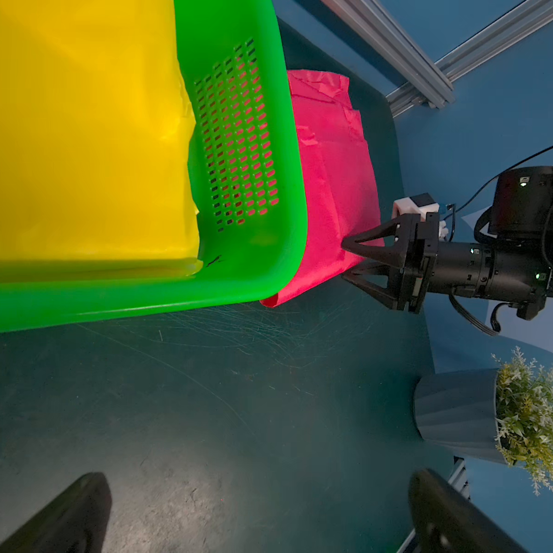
(1) Looking down the gripper's axis, how far ahead of the tips is the yellow cloth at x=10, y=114? (in centimetres) Tell me briefly.
Solution: Around 9.5 cm forward.
(2) Operator here: in the gripper camera, should I jog up or down to aim at the yellow cloth? Tell me briefly.
Solution: Up, in its own frame.
(3) Left or right: where is the yellow cloth relative to the jaws? Tell me briefly.
Solution: From what I can see, left.
